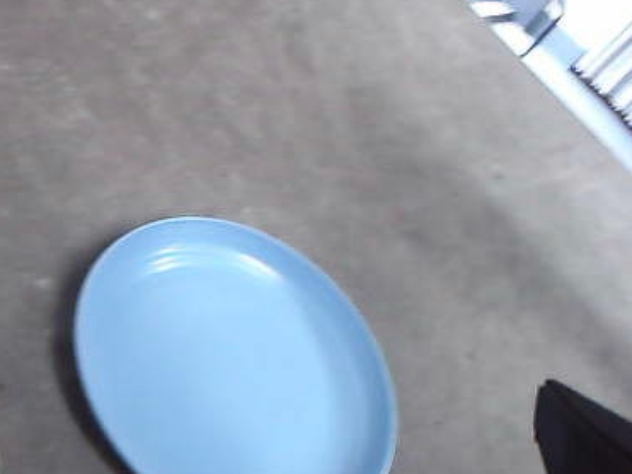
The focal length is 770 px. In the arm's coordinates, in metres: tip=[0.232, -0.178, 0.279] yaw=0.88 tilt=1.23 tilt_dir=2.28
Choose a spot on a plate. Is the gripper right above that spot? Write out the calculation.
Plate: pixel (235, 375)
Spot straight below the gripper: below the picture
Offset right in the picture ≈ 0.103 m
Offset up in the picture ≈ 0.203 m
Picture right, in the arm's axes = (cos(yaw), sin(yaw)) = (cos(0.88), sin(0.88)) = (0.637, 0.771)
Picture up, in the arm's axes = (-sin(yaw), cos(yaw)) = (-0.771, 0.637)
Move = offset right × picture right + offset up × picture up = 0.103 × (0.637, 0.771) + 0.203 × (-0.771, 0.637) = (-0.091, 0.209) m
New position = tip + move = (0.232, -0.178) + (-0.091, 0.209) = (0.141, 0.031) m
Length of the move = √((-0.091)² + 0.209²) = 0.228 m
Lined up (within 0.02 m)? 0.228 ≥ 0.02, so no
